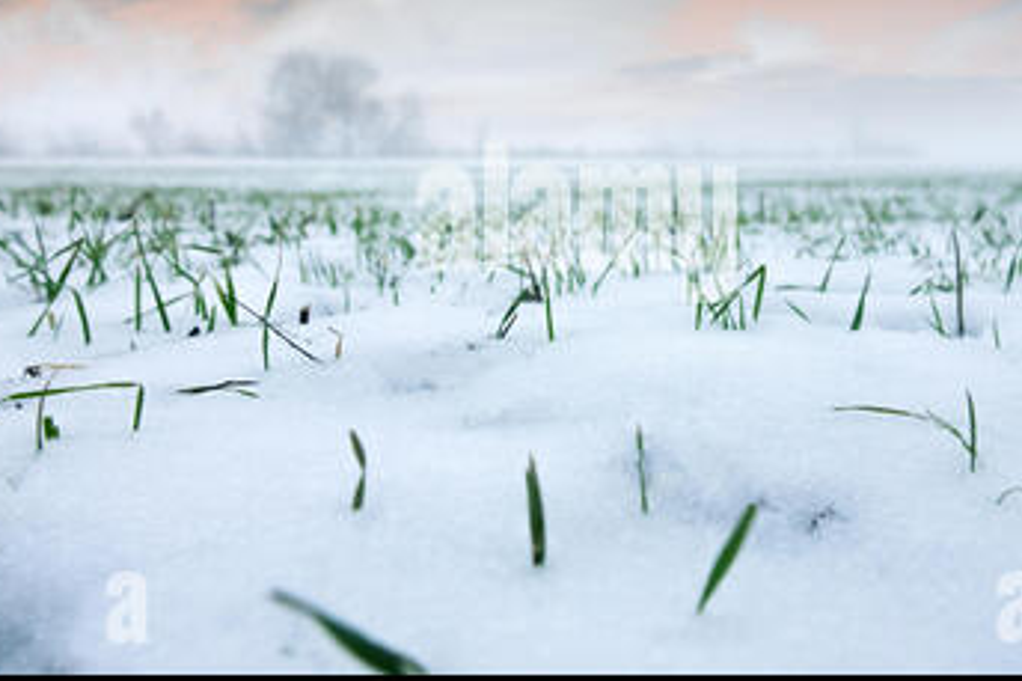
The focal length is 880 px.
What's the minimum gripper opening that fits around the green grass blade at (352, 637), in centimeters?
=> Close to 0.6 cm.
